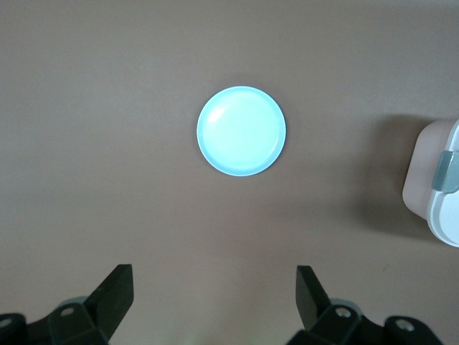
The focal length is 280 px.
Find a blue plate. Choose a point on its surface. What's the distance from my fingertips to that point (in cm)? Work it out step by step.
Where the fingertips would meet: at (214, 280), depth ≈ 16.4 cm
Blue plate: at (241, 122), depth ≈ 58.9 cm
Ahead = object depth - fingertip depth = 58.9 - 16.4 = 42.5 cm
Right of the fingertips ≈ 3.1 cm
Down from the fingertips ≈ -17.4 cm
Distance = sqrt(ahead^2 + right^2 + down^2) = sqrt(42.5^2 + 3.1^2 + (-17.4)^2) = 46.0 cm
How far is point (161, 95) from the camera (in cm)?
59.7
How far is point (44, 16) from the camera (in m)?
0.585
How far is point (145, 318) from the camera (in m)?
0.683
